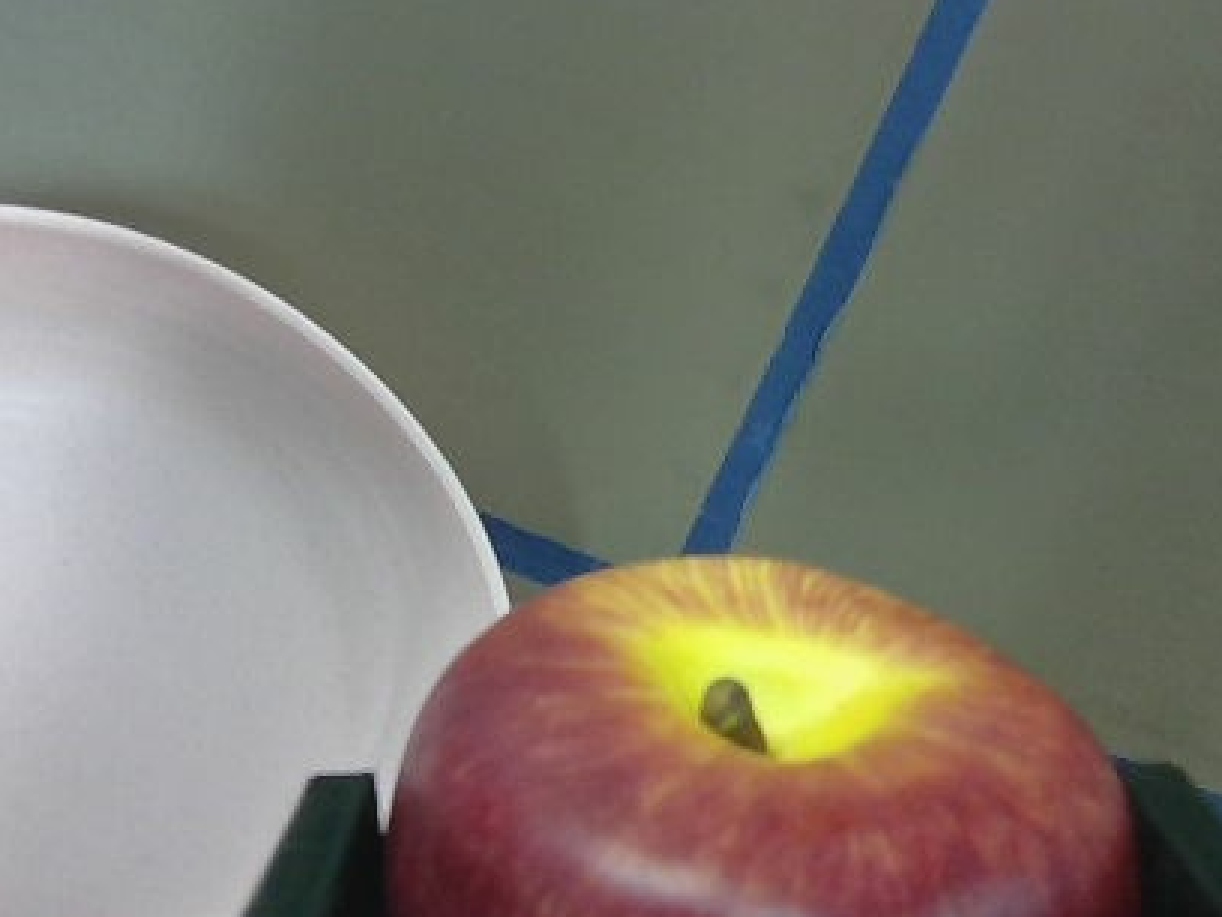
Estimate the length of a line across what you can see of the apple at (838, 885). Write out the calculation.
True span ~ 7.0 cm
Edge pixels: (387, 885), (1136, 885)
Span in the image = 1136 - 387 = 749 px
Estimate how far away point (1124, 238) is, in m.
0.296
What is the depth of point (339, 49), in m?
0.271
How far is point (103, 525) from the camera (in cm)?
28.4
